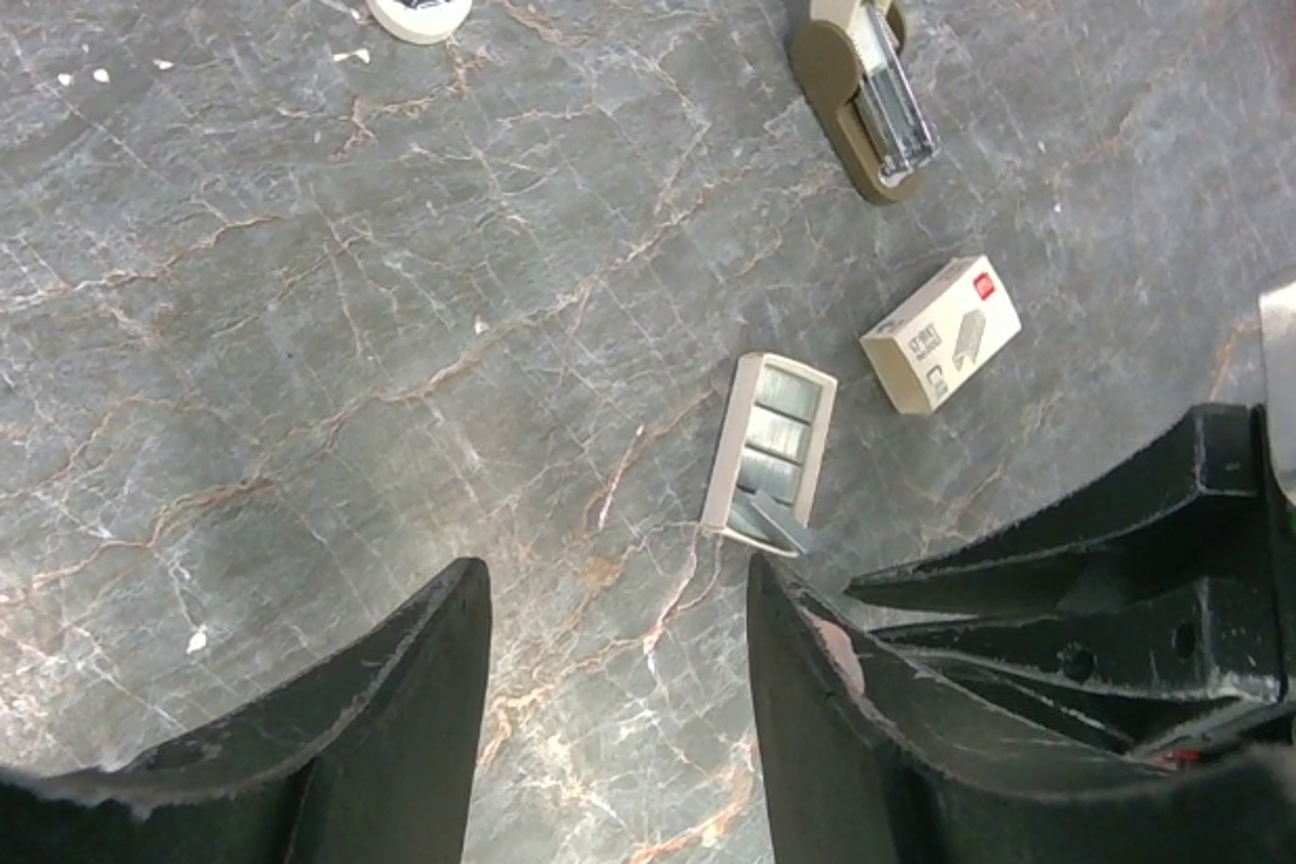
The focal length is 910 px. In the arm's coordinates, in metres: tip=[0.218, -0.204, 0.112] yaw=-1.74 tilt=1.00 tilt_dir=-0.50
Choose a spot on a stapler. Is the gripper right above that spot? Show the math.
Stapler: pixel (850, 74)
Where the gripper would land: (445, 550)
Error right in the picture ≈ 0.119 m
Error up in the picture ≈ 0.144 m
Picture right, in the arm's axes = (cos(yaw), sin(yaw)) = (cos(-1.74), sin(-1.74)) = (-0.168, -0.986)
Picture up, in the arm's axes = (-sin(yaw), cos(yaw)) = (0.986, -0.168)
Move = error right × picture right + error up × picture up = 0.119 × (-0.168, -0.986) + 0.144 × (0.986, -0.168) = (0.122, -0.142) m
Target = tip + move = (0.218, -0.204) + (0.122, -0.142) = (0.340, -0.346) m
Length of the move = √(0.122² + (-0.142)²) = 0.187 m
Lined up (within 0.02 m)? 0.187 ≥ 0.02, so no
